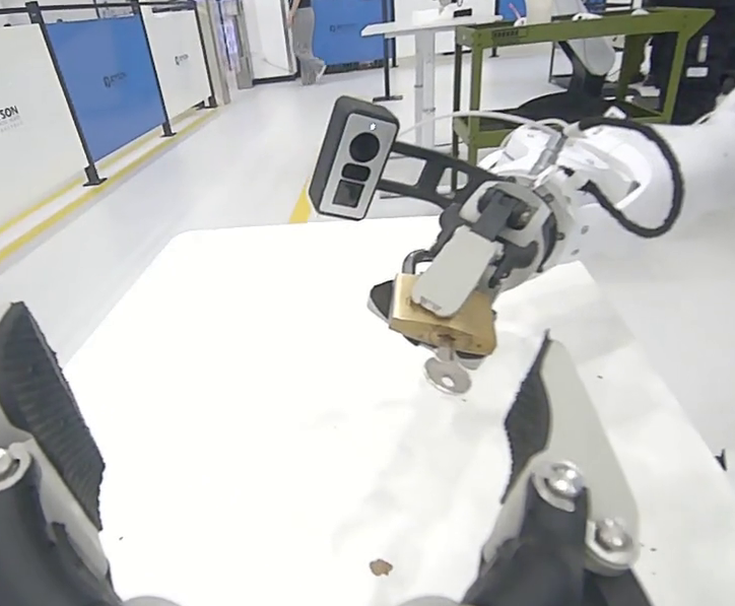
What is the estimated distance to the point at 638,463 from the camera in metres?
0.371

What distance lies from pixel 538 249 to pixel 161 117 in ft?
15.121

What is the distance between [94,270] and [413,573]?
2259 mm

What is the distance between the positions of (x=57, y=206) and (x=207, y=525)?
127.08 inches

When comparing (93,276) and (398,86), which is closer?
(93,276)

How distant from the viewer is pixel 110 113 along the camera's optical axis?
11.149 ft

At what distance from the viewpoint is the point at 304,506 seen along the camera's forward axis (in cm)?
34.5

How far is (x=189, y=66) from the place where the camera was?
458.0 centimetres

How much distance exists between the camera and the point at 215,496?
35.3 cm

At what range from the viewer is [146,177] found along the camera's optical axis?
10.812 feet

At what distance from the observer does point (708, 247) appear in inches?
79.87

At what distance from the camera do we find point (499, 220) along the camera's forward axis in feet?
0.759

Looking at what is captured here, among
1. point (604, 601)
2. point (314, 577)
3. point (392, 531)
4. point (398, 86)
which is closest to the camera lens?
point (604, 601)

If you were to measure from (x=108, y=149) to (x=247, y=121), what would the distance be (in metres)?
1.462

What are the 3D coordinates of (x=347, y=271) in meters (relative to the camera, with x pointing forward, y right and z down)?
(0.645, -0.027, -0.041)

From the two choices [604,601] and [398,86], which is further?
[398,86]

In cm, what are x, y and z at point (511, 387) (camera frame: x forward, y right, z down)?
(44.7, 12.7, 7.5)

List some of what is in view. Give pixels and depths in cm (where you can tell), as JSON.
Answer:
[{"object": "white table", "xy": [220, 432], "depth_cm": 40.9}, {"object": "key", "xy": [447, 376]}, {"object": "lock", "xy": [456, 334], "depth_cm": 20.6}, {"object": "single small brown crumb", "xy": [382, 566], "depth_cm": 30.6}]
